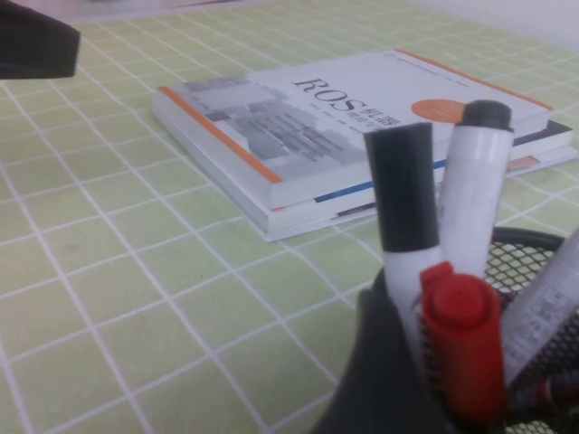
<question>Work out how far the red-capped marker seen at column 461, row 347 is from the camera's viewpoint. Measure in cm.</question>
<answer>8.7 cm</answer>
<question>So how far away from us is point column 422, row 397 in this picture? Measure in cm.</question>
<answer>6.5 cm</answer>
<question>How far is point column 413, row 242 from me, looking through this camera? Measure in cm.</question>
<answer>13.5 cm</answer>
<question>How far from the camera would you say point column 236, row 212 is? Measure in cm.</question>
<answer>36.4 cm</answer>
